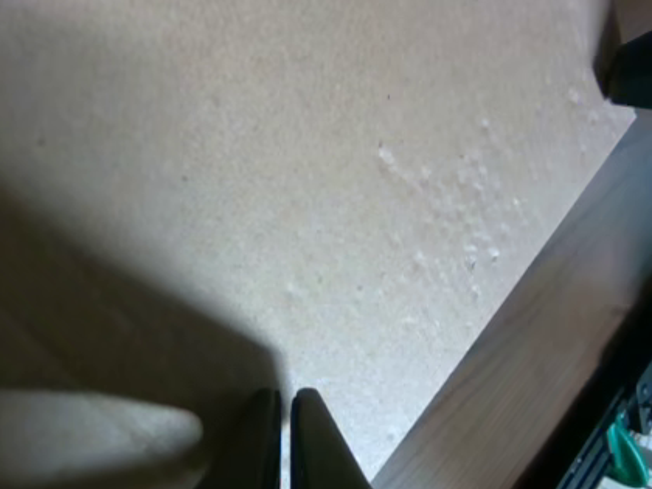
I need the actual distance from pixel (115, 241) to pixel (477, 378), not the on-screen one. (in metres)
The segment joining pixel (115, 241) and pixel (477, 378) has a length of 0.292 m.
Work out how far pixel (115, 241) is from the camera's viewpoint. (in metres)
Judging by eye, pixel (115, 241) is 0.081 m from the camera.
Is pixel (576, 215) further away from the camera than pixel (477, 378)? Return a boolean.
true
